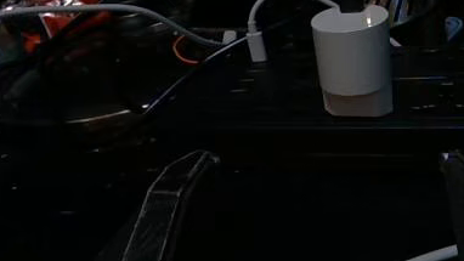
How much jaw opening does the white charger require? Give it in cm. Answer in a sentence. Edge to edge, the white charger spans 3.4cm.
